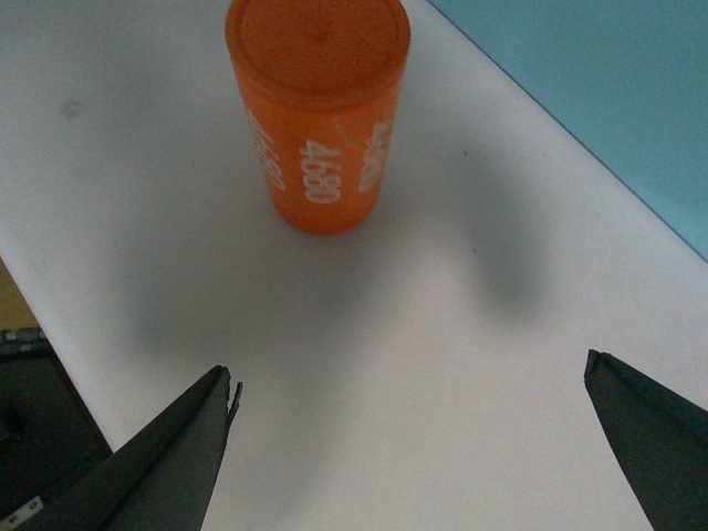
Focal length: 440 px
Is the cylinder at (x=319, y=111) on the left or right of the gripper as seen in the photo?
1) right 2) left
2
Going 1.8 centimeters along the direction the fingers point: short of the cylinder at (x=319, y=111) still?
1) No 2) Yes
2
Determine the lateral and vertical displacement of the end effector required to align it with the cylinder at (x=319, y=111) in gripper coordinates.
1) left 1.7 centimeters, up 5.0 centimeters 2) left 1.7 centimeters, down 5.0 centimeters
1
